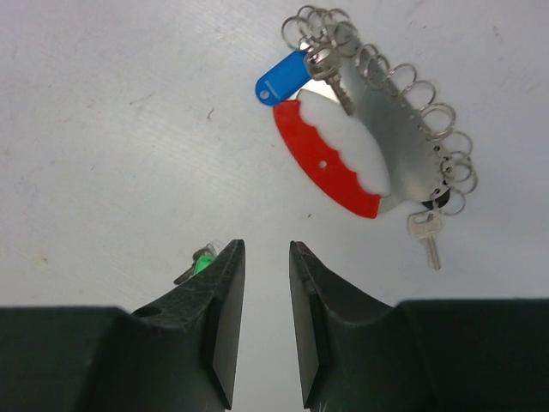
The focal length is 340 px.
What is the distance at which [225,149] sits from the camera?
270mm

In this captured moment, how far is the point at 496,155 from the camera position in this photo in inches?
9.61

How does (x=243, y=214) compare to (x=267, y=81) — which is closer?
(x=267, y=81)

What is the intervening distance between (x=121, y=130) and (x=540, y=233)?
0.342 m

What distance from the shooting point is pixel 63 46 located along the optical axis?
262 mm

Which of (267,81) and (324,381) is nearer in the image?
(324,381)

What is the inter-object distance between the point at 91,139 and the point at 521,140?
33.4cm

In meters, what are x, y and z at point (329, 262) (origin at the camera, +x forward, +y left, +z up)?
(0.288, -0.049, -0.049)

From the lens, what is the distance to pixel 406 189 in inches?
10.21

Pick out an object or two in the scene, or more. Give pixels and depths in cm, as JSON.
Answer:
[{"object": "bare silver key", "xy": [426, 238], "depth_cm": 27.0}, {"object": "blue-headed key", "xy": [283, 77], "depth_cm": 24.0}]

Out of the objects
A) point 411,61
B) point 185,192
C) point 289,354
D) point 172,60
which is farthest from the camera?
point 289,354

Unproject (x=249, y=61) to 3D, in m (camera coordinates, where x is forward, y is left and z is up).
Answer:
(0.247, 0.017, 0.105)

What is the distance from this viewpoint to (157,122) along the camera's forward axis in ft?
0.889

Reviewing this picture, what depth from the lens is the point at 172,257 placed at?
0.308 m

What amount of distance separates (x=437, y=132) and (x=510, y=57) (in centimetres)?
6.5

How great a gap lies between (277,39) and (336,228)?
0.151 metres

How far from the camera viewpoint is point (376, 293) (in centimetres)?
29.1

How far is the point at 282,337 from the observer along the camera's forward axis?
319 millimetres
